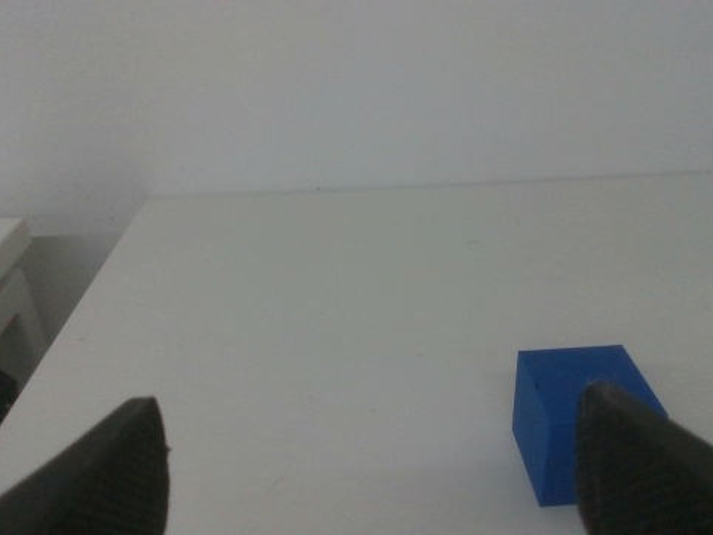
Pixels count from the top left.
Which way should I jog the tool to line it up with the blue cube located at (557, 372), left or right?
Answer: Right for the blue cube located at (557, 372).
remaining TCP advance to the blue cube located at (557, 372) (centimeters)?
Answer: Approximately 16.7 cm.
